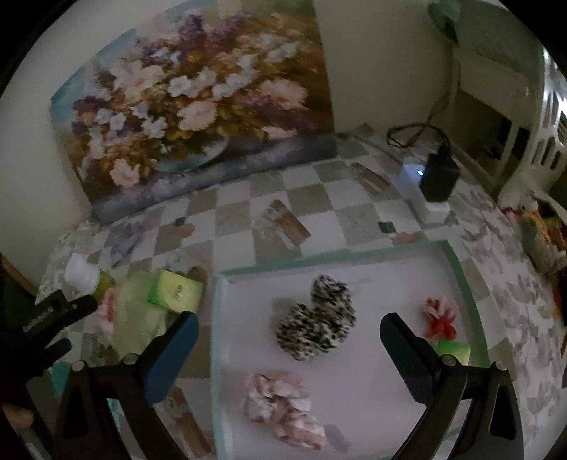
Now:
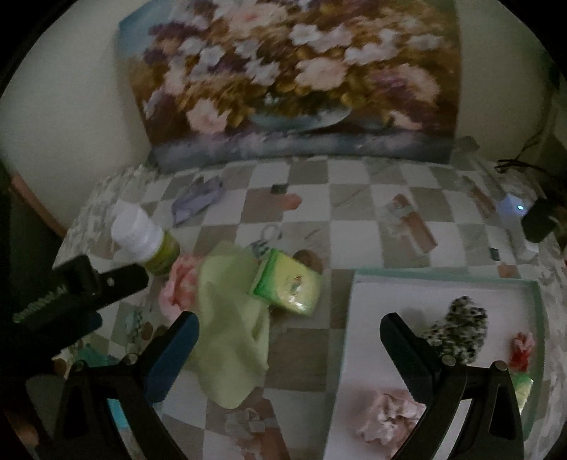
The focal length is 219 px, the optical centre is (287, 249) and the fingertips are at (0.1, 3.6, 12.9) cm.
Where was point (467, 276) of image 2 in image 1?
[338, 256]
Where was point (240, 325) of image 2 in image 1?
[145, 328]
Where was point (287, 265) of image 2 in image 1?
[171, 278]
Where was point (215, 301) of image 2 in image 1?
[129, 313]
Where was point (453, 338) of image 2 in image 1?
[317, 316]
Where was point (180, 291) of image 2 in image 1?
[111, 311]
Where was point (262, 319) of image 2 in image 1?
[160, 323]
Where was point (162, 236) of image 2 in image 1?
[98, 274]
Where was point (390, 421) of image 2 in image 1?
[266, 399]
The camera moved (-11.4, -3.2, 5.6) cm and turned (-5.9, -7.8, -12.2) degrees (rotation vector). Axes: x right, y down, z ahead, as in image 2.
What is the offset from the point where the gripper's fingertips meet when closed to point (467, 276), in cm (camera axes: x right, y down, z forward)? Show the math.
In image 1: (338, 256)
Lens distortion: too large to triangulate
Depth ≈ 18.1 cm
Right of the camera ≈ 20.1 cm
Down from the camera ≈ 3.1 cm
Offset = (right, down, depth) - fingertips = (20.1, 3.1, 18.1) - (0.1, 3.6, 12.9) = (20.0, -0.5, 5.2) cm
Is that point where the fingertips would close? no
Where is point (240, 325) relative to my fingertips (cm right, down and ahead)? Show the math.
In image 1: (145, 328)
Lens distortion: too large to triangulate
Depth ≈ 16.9 cm
Right of the camera ≈ -3.8 cm
Down from the camera ≈ 6.2 cm
Offset = (right, down, depth) - fingertips = (-3.8, 6.2, 16.9) - (0.1, 3.6, 12.9) = (-3.9, 2.6, 4.0) cm
Is that point where the fingertips would close? no
